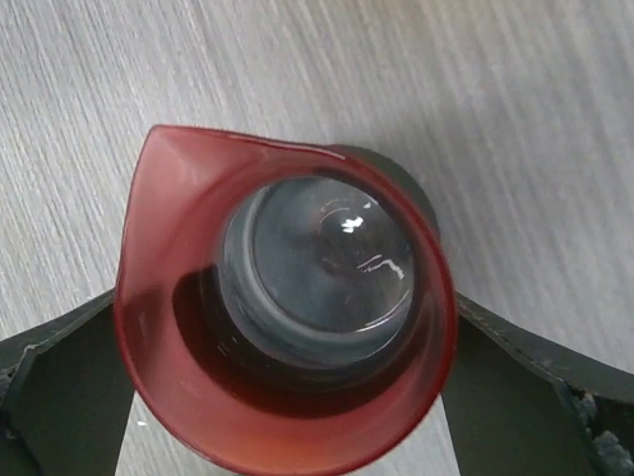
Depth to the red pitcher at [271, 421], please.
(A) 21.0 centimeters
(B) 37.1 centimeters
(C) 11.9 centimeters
C
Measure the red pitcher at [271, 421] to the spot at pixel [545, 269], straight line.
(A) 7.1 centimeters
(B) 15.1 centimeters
B
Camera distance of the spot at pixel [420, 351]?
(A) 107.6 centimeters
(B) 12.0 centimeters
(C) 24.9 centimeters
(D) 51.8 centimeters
B
